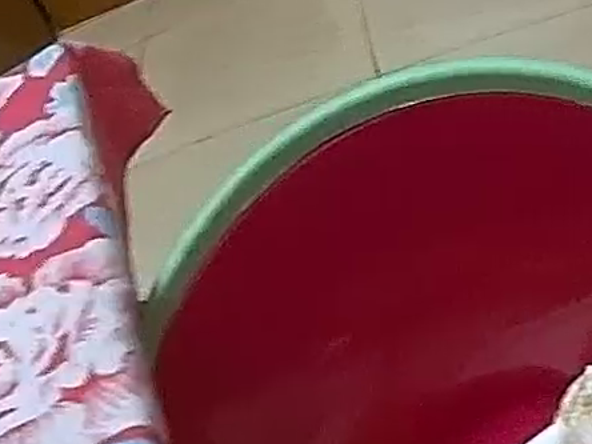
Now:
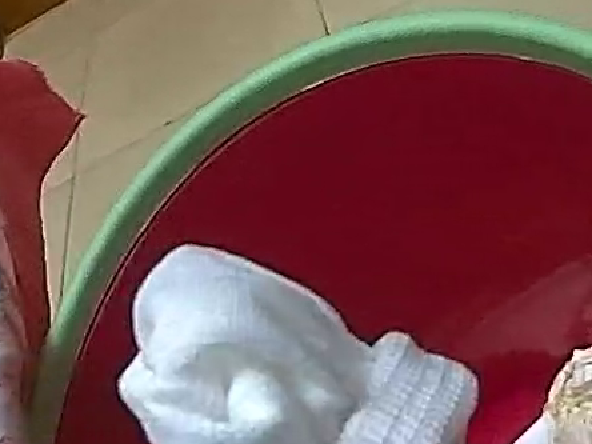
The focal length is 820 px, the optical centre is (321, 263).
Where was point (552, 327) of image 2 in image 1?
[571, 347]
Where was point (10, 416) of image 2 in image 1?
[134, 336]
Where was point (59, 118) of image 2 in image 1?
[147, 108]
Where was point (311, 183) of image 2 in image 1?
[390, 187]
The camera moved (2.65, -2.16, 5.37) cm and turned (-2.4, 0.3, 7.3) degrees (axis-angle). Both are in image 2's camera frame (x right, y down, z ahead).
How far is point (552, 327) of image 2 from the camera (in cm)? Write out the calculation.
Same point in image 1: (571, 347)
Lens distortion: too large to triangulate
Estimated depth ~ 35.5 cm
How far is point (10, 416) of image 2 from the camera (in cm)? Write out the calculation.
Same point in image 1: (134, 336)
Lens distortion: too large to triangulate
Estimated depth ~ 21.4 cm
